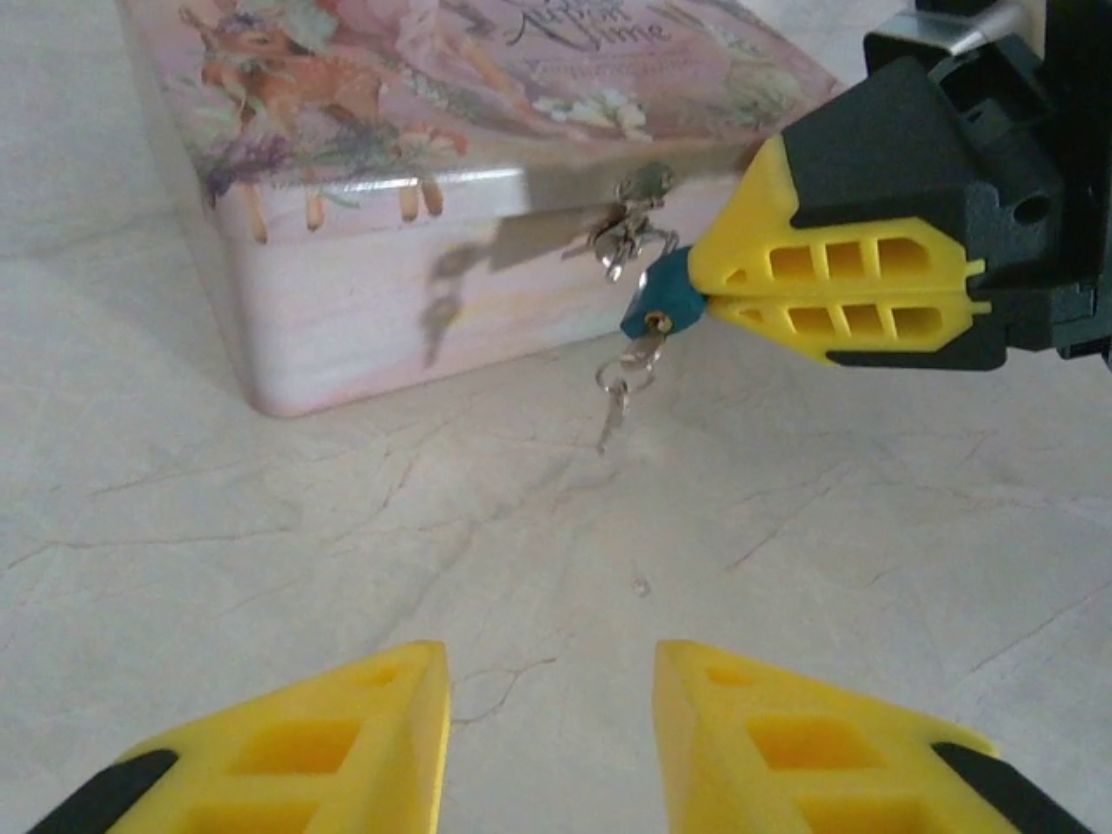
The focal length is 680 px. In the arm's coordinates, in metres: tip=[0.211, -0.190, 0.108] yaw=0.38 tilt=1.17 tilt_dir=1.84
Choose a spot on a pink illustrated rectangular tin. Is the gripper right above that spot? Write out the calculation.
Pink illustrated rectangular tin: pixel (395, 172)
Spot straight below the gripper: (457, 813)
Error right in the picture ≈ -0.037 m
Error up in the picture ≈ 0.121 m
Picture right, in the arm's axes = (cos(yaw), sin(yaw)) = (cos(0.38), sin(0.38)) = (0.929, 0.371)
Picture up, in the arm's axes = (-sin(yaw), cos(yaw)) = (-0.371, 0.929)
Move = error right × picture right + error up × picture up = -0.037 × (0.929, 0.371) + 0.121 × (-0.371, 0.929) = (-0.079, 0.099) m
Goal = tip + move = (0.211, -0.190) + (-0.079, 0.099) = (0.132, -0.091) m
Distance to move = √((-0.079)² + 0.099²) = 0.127 m
Lined up (within 0.02 m)? 0.127 ≥ 0.02, so no
